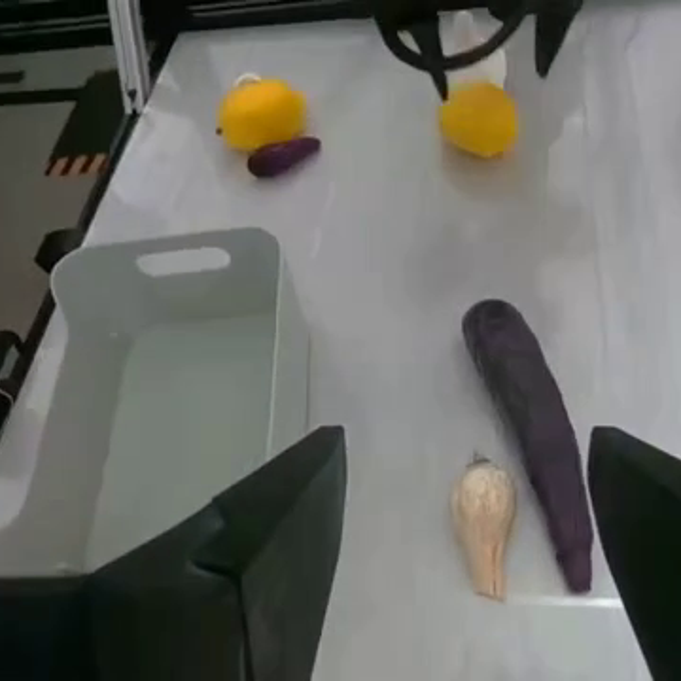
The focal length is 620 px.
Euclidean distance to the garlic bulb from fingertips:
0.207 metres.
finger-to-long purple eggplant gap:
0.222 metres.
